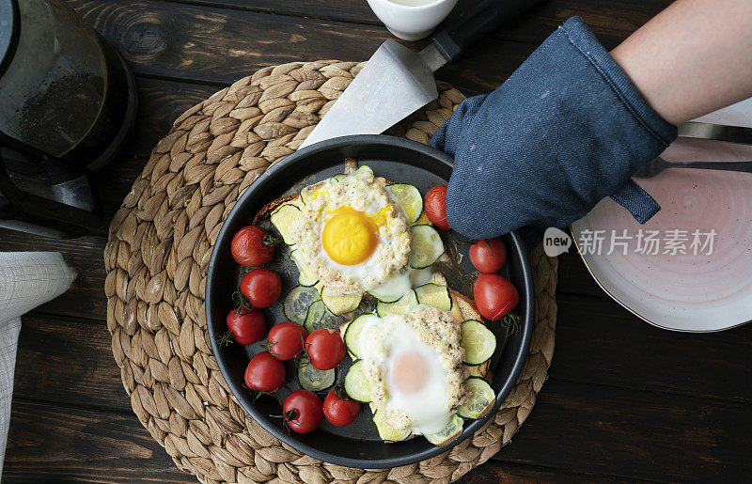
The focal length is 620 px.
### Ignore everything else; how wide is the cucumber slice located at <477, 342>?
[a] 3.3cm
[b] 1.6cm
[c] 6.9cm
[a]

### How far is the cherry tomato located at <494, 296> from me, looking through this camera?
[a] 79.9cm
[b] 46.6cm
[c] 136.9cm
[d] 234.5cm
[b]

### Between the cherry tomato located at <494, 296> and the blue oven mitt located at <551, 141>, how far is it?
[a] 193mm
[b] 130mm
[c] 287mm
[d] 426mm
[b]

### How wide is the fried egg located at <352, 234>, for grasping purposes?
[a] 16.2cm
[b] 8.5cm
[b]

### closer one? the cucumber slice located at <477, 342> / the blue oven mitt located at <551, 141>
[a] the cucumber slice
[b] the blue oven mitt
[b]

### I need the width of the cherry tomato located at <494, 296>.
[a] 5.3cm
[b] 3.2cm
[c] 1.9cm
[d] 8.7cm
[b]

